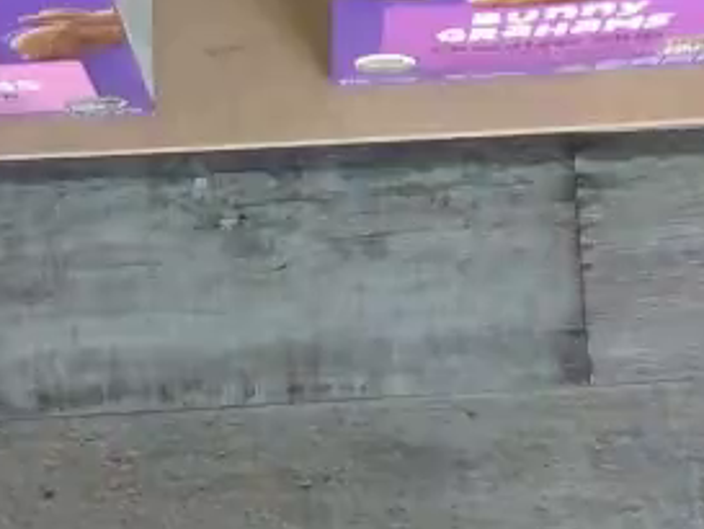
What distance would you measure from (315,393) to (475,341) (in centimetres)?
6.6

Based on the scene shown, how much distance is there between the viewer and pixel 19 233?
619 millimetres

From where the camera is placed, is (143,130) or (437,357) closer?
(143,130)

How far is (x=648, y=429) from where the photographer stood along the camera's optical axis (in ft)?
1.99

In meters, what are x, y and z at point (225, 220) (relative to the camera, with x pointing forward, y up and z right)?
(0.621, 0.018, -0.050)

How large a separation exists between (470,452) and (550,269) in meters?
0.08

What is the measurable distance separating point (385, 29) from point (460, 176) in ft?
0.45

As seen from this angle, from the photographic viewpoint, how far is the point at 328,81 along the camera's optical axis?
0.56 m

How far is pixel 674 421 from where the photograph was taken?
1.992 ft

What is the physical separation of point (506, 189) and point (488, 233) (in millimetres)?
19

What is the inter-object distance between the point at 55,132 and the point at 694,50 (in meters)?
0.22

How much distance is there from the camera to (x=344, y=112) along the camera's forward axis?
0.56 meters

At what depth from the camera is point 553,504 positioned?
0.60m

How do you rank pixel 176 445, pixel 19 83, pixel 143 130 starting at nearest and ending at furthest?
pixel 19 83
pixel 143 130
pixel 176 445

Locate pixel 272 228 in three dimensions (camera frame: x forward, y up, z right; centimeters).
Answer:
(62.0, 1.4, -3.2)

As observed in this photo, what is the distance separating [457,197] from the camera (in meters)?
0.62

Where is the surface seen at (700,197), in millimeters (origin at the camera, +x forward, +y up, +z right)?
(625, 25, 135)

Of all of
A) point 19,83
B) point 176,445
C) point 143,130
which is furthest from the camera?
point 176,445

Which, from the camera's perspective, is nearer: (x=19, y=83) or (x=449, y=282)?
(x=19, y=83)

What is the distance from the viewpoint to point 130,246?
0.62 metres

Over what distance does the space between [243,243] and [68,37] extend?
181 mm

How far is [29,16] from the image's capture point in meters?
0.43
